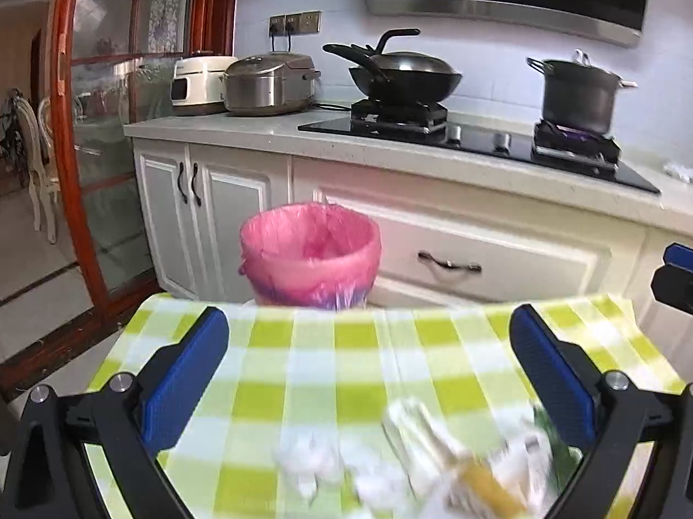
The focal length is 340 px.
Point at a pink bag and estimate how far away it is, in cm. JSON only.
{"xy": [304, 263], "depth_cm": 47.7}
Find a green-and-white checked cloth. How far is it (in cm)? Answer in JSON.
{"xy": [294, 373], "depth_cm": 36.7}
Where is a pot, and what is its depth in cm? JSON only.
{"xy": [581, 91], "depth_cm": 61.5}
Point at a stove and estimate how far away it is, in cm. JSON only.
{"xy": [569, 150], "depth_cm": 67.1}
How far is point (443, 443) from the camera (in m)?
0.24
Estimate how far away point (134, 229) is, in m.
1.26
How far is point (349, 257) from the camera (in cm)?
49.8
